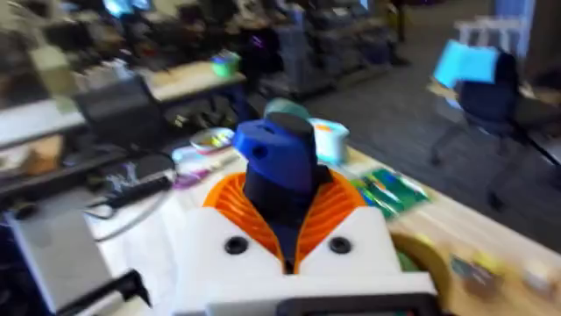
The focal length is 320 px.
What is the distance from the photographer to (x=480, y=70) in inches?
70.58

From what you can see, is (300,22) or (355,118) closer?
(355,118)

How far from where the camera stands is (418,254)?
0.476 metres

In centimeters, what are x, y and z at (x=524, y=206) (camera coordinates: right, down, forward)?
(142.3, 31.4, 189.4)

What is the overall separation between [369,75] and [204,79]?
2.669 meters

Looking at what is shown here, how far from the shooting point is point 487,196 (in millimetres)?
1973

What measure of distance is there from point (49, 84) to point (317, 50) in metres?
3.015

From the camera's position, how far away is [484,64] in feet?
5.794

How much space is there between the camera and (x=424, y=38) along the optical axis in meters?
5.186

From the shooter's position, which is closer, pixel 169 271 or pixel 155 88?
pixel 169 271

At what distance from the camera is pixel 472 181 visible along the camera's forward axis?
6.926 ft

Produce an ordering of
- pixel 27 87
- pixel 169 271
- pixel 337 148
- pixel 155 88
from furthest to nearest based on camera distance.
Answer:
pixel 27 87, pixel 155 88, pixel 337 148, pixel 169 271

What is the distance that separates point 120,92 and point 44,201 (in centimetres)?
182.6

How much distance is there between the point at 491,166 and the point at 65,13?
428.7 cm

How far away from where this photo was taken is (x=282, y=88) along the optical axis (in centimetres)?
377.4

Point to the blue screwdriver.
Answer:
(275, 154)

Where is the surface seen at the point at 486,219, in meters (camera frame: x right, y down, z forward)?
(0.399, 0.130, 0.630)

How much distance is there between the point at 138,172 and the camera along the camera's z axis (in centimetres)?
92.6
